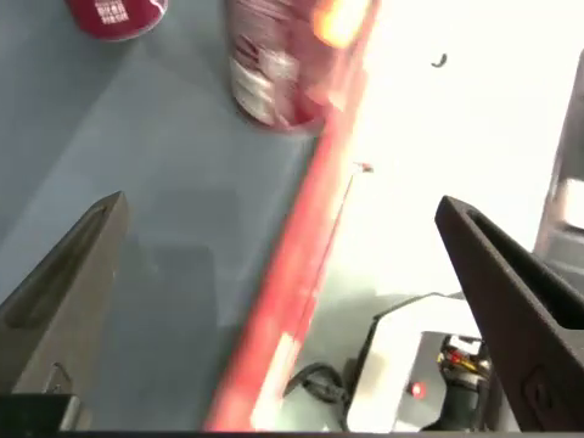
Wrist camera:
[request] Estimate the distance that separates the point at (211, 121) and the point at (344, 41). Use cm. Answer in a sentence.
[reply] Between the point at (211, 121) and the point at (344, 41), the distance is 9.4 cm.
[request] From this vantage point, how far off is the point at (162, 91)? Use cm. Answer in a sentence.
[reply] The distance between the lens and the point at (162, 91) is 25.3 cm.
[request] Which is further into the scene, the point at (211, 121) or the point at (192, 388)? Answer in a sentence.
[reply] Out of the point at (211, 121) and the point at (192, 388), the one further from the camera is the point at (211, 121).
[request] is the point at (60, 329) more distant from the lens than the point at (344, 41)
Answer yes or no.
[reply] No
